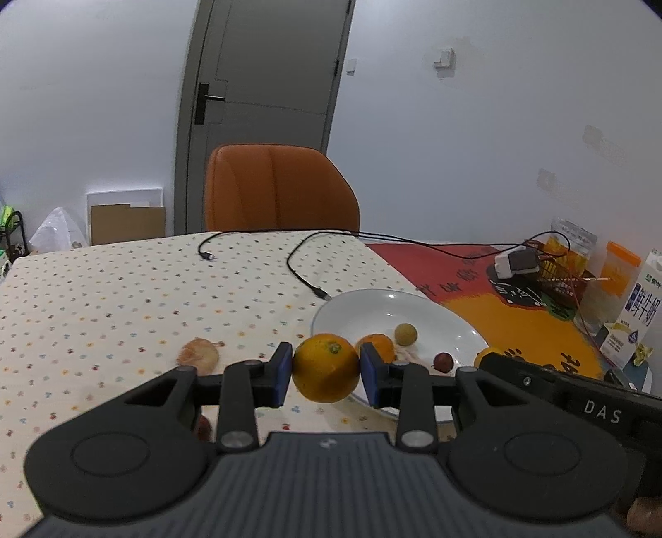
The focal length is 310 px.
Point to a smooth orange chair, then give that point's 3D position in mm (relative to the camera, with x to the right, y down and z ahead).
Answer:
(281, 187), at (-119, -230, 771)

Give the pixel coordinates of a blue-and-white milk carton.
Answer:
[639, 315]

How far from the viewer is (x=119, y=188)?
4.406ft

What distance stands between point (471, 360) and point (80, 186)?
1838 millimetres

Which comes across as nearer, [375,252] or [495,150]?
[375,252]

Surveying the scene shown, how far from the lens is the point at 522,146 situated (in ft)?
2.393

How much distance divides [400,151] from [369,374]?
1296 millimetres

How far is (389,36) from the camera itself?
1149mm

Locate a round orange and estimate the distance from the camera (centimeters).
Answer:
(327,368), 12.6 centimeters

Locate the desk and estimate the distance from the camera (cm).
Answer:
[103,297], 32.7 cm

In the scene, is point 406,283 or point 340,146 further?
point 340,146

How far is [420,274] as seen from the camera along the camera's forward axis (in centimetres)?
56.3

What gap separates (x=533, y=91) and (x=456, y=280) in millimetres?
672

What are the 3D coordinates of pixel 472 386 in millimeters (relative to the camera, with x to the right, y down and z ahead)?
(44, 34, 83)

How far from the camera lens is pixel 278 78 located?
56.83 inches

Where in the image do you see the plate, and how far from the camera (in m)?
[360, 307], 0.373 m

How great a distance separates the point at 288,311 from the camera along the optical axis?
1.260 feet

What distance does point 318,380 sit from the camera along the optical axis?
4.93 inches

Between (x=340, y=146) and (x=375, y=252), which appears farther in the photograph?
(x=340, y=146)

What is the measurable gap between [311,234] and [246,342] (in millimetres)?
346

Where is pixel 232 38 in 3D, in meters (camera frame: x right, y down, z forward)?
(-0.504, -1.255, 1.208)

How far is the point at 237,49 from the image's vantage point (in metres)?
1.255
